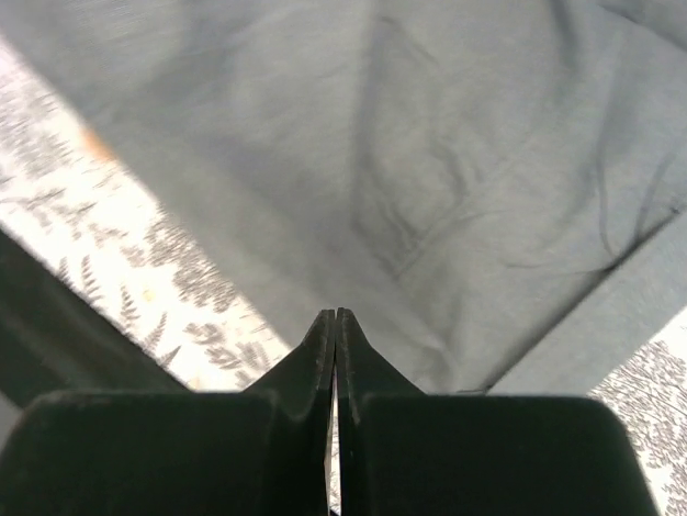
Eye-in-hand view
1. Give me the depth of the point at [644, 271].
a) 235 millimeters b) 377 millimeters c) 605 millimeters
a)
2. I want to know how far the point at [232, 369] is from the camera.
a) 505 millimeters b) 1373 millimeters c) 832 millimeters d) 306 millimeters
d)
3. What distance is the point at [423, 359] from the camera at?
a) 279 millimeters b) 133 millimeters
a)
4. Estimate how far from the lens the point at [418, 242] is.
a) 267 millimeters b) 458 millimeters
a)
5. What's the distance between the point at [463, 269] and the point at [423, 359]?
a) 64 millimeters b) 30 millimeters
a)
